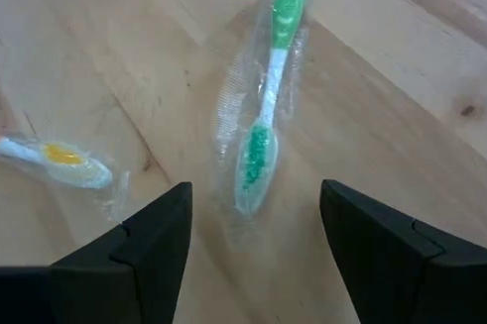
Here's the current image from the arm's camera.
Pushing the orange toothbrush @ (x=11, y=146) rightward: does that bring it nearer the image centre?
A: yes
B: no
A
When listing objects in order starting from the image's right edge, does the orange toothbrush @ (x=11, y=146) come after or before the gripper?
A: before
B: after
B
